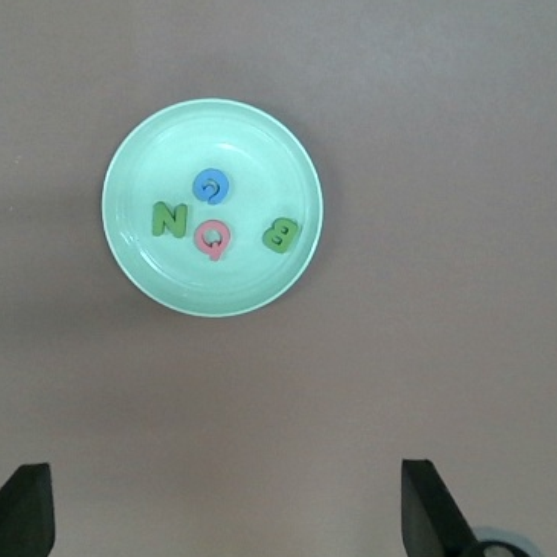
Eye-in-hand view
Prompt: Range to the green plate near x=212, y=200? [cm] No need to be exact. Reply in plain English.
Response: The green plate near x=212, y=200 appears at a camera distance of 55 cm.

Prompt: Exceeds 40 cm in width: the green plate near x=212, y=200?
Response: no

